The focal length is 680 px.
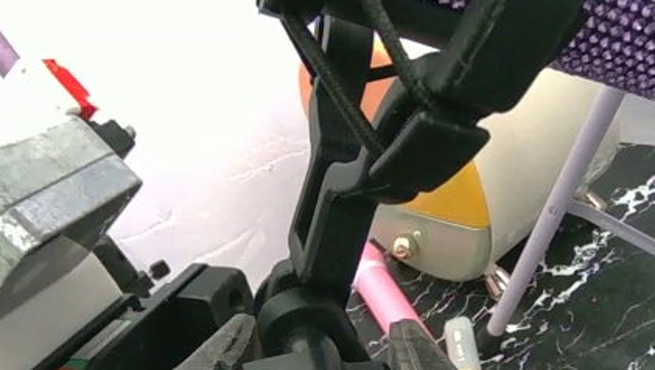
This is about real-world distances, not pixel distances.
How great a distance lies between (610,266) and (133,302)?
463 mm

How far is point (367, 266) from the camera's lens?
64.9 centimetres

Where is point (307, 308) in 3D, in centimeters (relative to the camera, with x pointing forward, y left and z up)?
(12.8, 0.4, -2.4)

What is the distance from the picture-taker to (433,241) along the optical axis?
57.5 cm

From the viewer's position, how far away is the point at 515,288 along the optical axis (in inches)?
18.35

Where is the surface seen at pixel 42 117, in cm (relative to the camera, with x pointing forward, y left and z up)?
(15.8, 6.4, 1.5)

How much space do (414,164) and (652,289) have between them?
1.520ft

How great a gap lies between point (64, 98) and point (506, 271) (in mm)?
486

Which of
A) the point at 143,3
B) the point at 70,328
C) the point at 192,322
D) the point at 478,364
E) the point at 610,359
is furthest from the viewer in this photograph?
the point at 143,3

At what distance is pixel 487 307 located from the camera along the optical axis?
1.882ft

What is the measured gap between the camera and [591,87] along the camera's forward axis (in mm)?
539

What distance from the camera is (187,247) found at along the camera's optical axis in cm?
69.8

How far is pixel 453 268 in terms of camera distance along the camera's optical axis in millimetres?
571

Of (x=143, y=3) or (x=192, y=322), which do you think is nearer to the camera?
(x=192, y=322)

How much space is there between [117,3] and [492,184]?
386mm

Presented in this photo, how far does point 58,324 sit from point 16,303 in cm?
1.5

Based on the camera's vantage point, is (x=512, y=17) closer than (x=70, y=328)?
Yes

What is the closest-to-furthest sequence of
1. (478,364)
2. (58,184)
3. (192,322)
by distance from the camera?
(58,184), (192,322), (478,364)

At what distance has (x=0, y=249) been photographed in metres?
0.142

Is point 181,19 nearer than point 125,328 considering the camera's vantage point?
No

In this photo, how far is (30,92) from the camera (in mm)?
162

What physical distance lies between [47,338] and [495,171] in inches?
14.97

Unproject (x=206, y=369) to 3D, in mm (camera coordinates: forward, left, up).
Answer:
(108, 20, -30)
